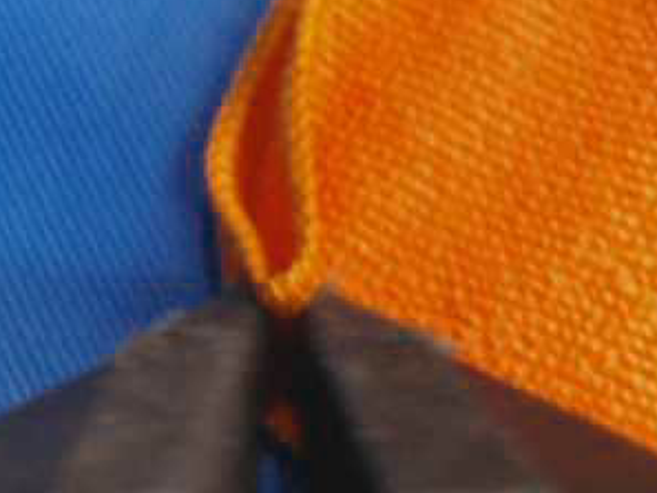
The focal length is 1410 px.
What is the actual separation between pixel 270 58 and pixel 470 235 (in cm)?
3.3

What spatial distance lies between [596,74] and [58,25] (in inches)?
2.64

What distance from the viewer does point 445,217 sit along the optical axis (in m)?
0.17

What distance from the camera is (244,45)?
0.17m

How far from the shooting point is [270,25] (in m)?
0.18

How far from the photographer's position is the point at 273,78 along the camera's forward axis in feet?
0.57

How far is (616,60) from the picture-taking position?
18.0 cm

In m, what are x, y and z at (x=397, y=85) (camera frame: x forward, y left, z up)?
(0.179, -0.009, 0.020)

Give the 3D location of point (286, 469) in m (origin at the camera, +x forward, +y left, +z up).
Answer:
(0.169, 0.005, -0.027)

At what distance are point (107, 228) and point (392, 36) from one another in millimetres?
45

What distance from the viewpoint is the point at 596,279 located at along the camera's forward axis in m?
0.17

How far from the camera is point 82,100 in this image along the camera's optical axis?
16.8cm

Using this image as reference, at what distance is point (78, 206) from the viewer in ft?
0.54

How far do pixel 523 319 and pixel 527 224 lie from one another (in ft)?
0.04

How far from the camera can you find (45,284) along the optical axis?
160 mm

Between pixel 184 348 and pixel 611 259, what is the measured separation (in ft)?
0.23

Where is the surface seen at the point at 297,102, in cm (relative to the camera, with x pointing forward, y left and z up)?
(17.3, 0.4, 1.8)
